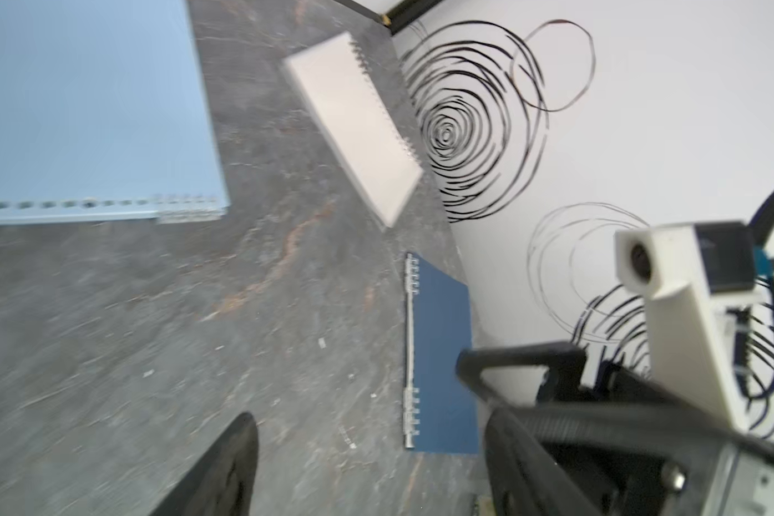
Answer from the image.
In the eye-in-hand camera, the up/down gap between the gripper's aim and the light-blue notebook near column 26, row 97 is 5 cm up.
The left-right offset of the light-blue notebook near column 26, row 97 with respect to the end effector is 20 cm left.
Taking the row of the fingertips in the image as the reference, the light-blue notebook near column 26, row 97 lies above it.
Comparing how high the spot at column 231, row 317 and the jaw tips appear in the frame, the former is higher.
